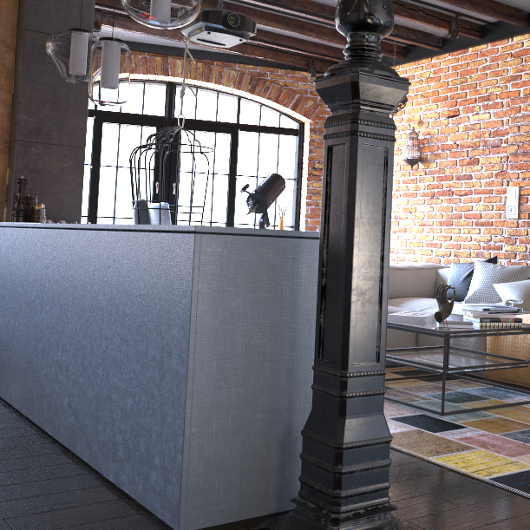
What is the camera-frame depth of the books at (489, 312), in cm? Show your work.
Opposite edges: (464, 314), (522, 311)
Physical size across the line of sight ~ 31.1 cm
Size in pixels = sqrt((522 - 464)**2 + (314 - 311)**2) = 58 px
Focal length ~ 770 px
Depth = focal length * physical size / size in pixels = 770 * 31.1 / 58 = 412.9 cm
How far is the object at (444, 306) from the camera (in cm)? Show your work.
Opposite edges: (442, 284), (440, 324)
Physical size across the line of sight ~ 20.0 cm
Size in pixels = sqrt((442 - 440)**2 + (324 - 284)**2) = 40 px
Depth = focal length * physical size / size in pixels = 770 * 20.0 / 40 = 385.0 cm
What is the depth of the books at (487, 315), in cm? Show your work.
Opposite edges: (463, 314), (516, 316)
Physical size across the line of sight ~ 28.7 cm
Size in pixels = sqrt((516 - 463)**2 + (316 - 314)**2) = 53 px
Depth = focal length * physical size / size in pixels = 770 * 28.7 / 53 = 417.0 cm
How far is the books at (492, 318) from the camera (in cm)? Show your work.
Opposite edges: (463, 316), (522, 320)
Physical size across the line of sight ~ 31.6 cm
Size in pixels = sqrt((522 - 463)**2 + (320 - 316)**2) = 59 px
Depth = focal length * physical size / size in pixels = 770 * 31.6 / 59 = 412.4 cm
